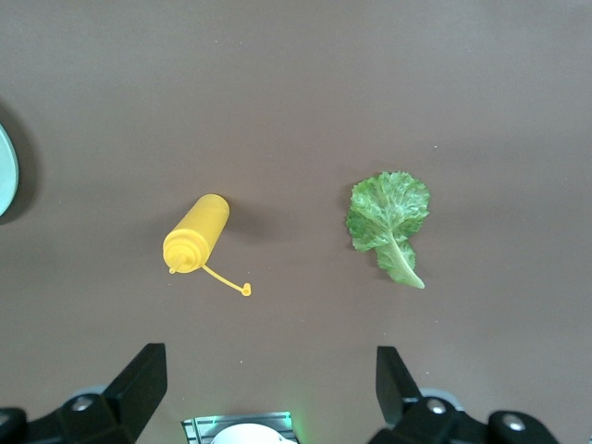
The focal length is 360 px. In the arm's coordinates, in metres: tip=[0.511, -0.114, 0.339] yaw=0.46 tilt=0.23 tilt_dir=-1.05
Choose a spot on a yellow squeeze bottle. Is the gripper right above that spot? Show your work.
Yellow squeeze bottle: pixel (188, 245)
Going straight down, the gripper lands at: (283, 182)
Offset right in the image ≈ -0.094 m
Offset up in the image ≈ -0.028 m
Image right, in the arm's axes = (cos(yaw), sin(yaw)) = (cos(0.46), sin(0.46)) = (0.896, 0.444)
Image up, in the arm's axes = (-sin(yaw), cos(yaw)) = (-0.444, 0.896)
Move = offset right × image right + offset up × image up = -0.094 × (0.896, 0.444) + (-0.028) × (-0.444, 0.896) = (-0.072, -0.067) m
New position = tip + move = (0.511, -0.114) + (-0.072, -0.067) = (0.439, -0.181) m
Distance to move = √((-0.072)² + (-0.067)²) = 0.098 m
Lined up (within 0.02 m)? 0.098 ≥ 0.02, so no
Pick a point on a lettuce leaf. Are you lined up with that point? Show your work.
Lettuce leaf: pixel (387, 212)
Going straight down, the gripper lands at: (283, 182)
Offset right in the image ≈ 0.138 m
Offset up in the image ≈ -0.038 m
Image right, in the arm's axes = (cos(yaw), sin(yaw)) = (cos(0.46), sin(0.46)) = (0.896, 0.444)
Image up, in the arm's axes = (-sin(yaw), cos(yaw)) = (-0.444, 0.896)
Move = offset right × image right + offset up × image up = 0.138 × (0.896, 0.444) + (-0.038) × (-0.444, 0.896) = (0.141, 0.027) m
New position = tip + move = (0.511, -0.114) + (0.141, 0.027) = (0.652, -0.087) m
Distance to move = √(0.141² + 0.027²) = 0.144 m
Lined up (within 0.02 m)? 0.144 ≥ 0.02, so no
